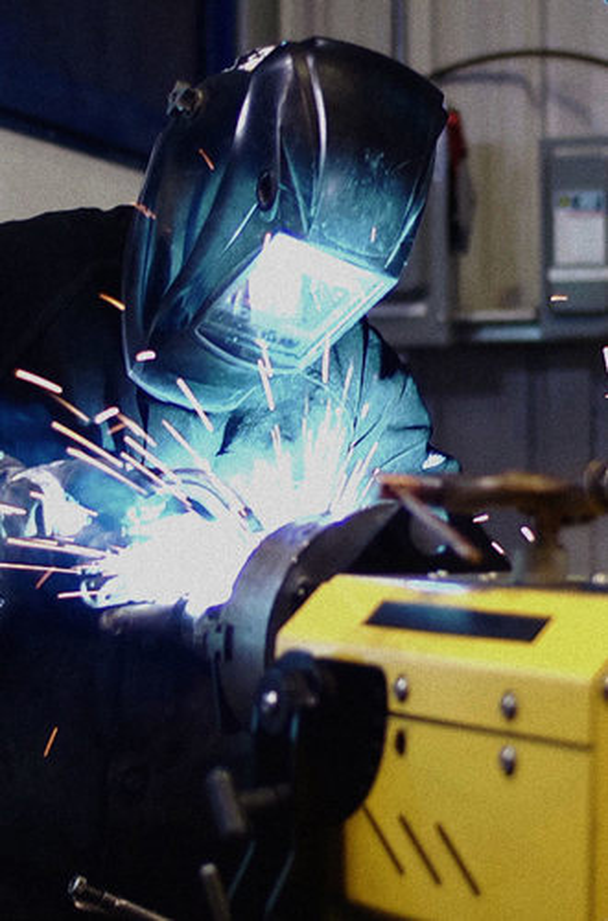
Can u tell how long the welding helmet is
1.1 ft.
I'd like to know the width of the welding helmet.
0.7 ft.
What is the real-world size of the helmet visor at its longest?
0.5 ft.
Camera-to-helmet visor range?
4.8 ft.
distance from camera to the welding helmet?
4.4 ft.
